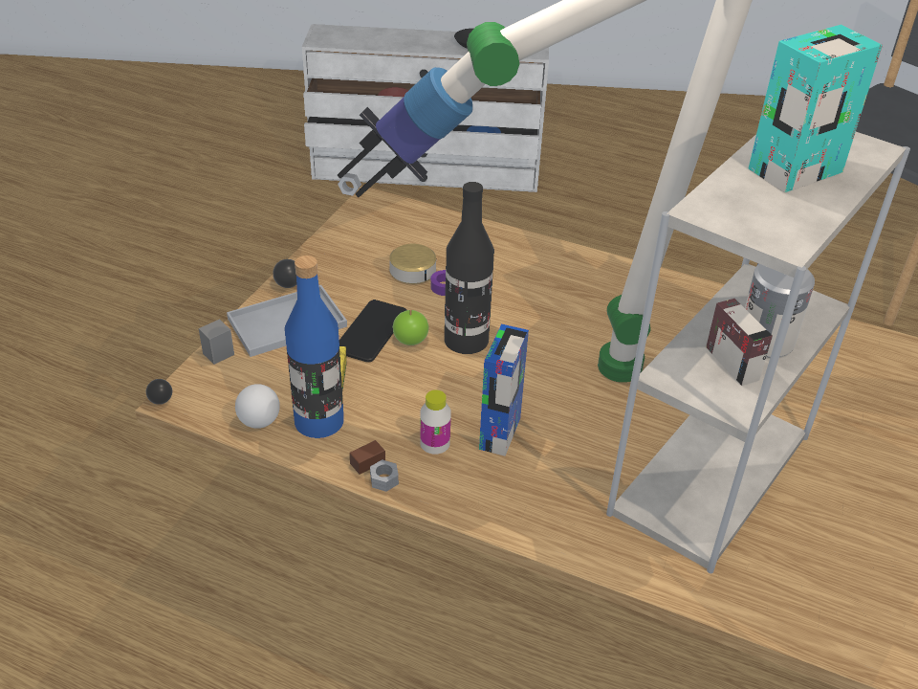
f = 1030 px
Tell me if the block near (366, 456) is farther away than the spot at (14, 349). Format: JSON
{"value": false}
Distance of the bottle near (314, 357) from the lens, in meters? Format: JSON
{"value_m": 1.45}
i need the depth for the ball near (159, 391)
Report lengths in meters. Format: JSON
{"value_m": 1.58}
Is the spot at (703, 174) more in the foreground than the spot at (494, 434)? Format: JSON
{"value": false}
